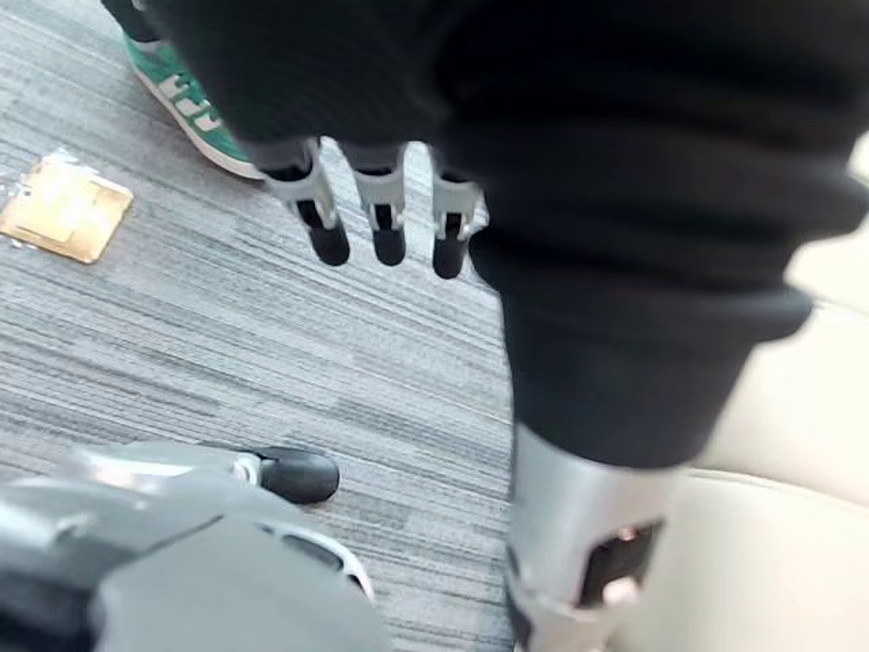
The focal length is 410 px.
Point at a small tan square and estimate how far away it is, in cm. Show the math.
Pixel: (60, 204)
Endpoints: (47, 247), (84, 169)
Apparent size = sqrt((84 - 47)**2 + (247 - 169)**2) = 86 px
Actual size ~ 10.6 cm
Distance = focal length * actual size / apparent size = 410 * 10.6 / 86 = 50.5 cm
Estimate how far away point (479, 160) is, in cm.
6.3
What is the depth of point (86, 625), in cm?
11.3
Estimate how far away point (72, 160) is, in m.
0.50
